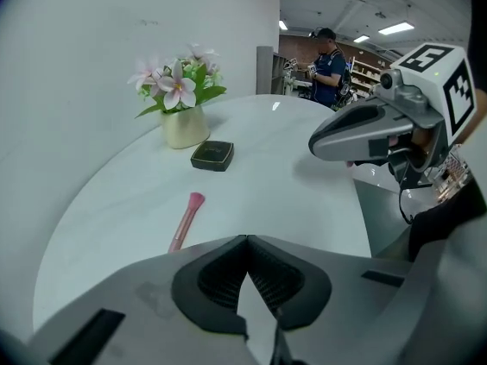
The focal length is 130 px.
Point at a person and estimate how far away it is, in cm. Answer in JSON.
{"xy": [326, 68], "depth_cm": 112.6}
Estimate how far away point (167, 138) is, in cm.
25.0
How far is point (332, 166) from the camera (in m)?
0.213
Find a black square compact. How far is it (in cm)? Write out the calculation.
Position in the image: (212, 156)
Opposite edges: (193, 153), (231, 157)
Size in pixels = sqrt((231 - 193)^2 + (157 - 153)^2) = 38 px
True size: about 6.6 cm
Distance = focal length * true size / size in pixels = 130 * 6.6 / 38 = 22.6 cm
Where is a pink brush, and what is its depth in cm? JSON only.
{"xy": [186, 220], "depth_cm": 15.1}
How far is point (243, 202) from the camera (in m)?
0.170
